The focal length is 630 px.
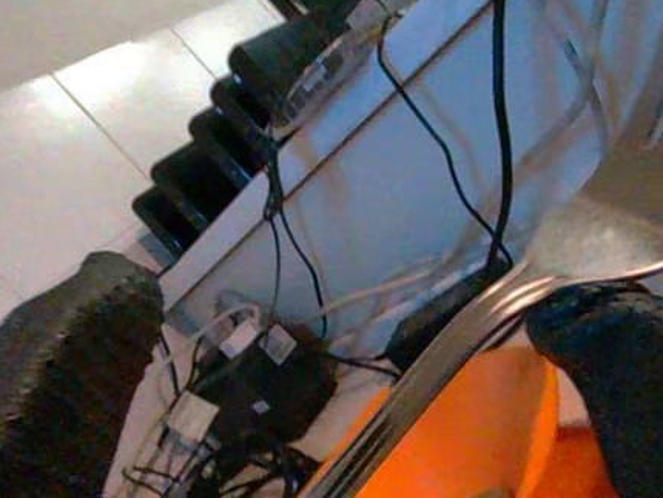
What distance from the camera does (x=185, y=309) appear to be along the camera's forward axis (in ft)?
2.775

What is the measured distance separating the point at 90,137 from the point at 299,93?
55.7 cm

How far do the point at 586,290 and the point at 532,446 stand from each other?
6.61 inches

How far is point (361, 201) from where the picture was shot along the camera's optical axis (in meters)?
0.592

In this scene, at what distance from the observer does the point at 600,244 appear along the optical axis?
107 millimetres

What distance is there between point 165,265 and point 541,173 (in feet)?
1.930

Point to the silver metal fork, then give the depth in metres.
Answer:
(626, 199), 0.111 metres

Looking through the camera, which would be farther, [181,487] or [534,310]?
[181,487]

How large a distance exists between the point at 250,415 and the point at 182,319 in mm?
229

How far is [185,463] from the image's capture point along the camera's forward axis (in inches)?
30.88

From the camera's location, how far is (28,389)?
0.210 ft

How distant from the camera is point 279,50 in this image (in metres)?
0.645

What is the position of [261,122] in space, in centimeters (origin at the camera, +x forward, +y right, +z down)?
(64.2, -7.5, -13.5)

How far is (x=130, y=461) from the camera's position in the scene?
0.762m

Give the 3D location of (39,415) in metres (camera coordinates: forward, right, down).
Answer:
(0.065, -0.031, 0.018)

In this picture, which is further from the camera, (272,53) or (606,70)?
(272,53)

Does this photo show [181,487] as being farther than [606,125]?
Yes

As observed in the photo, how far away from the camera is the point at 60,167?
0.884 metres
